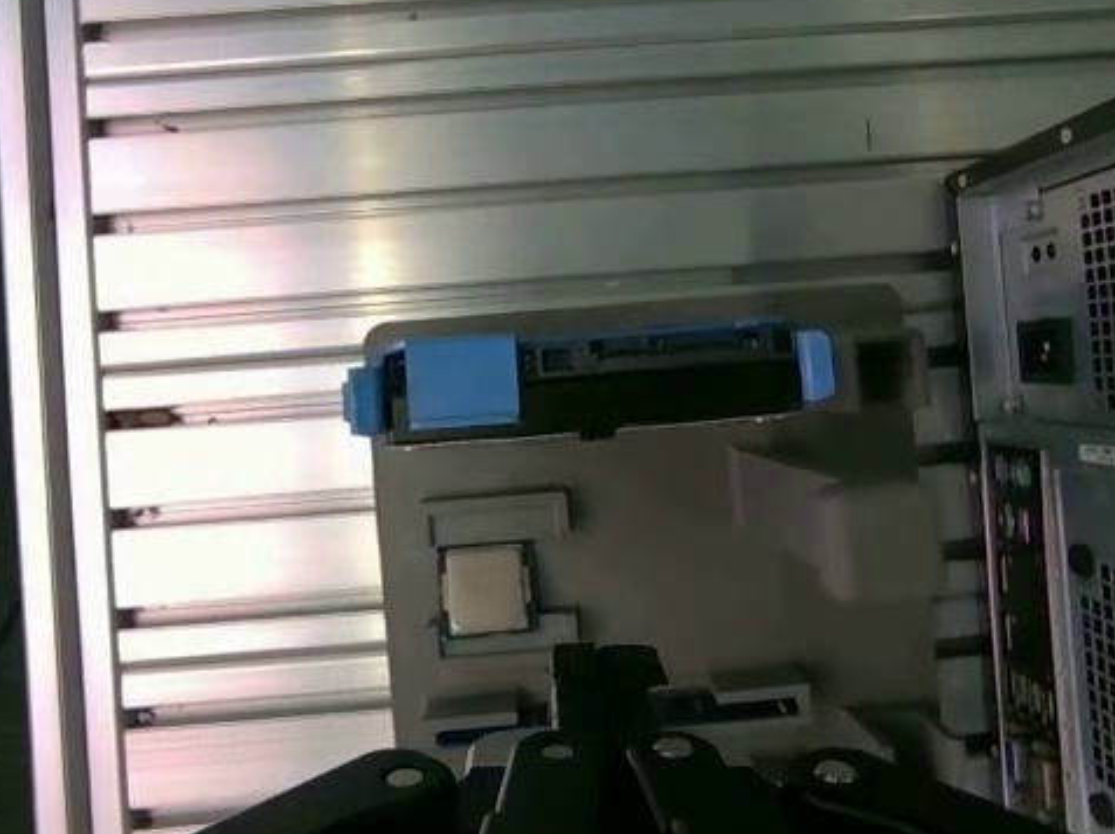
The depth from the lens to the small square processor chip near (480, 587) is 35.8 centimetres.
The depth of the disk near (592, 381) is 22.3 centimetres.
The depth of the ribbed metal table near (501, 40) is 38.6 centimetres.
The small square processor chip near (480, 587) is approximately 3.4 centimetres in width.
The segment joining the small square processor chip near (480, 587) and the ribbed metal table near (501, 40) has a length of 22.2 centimetres.
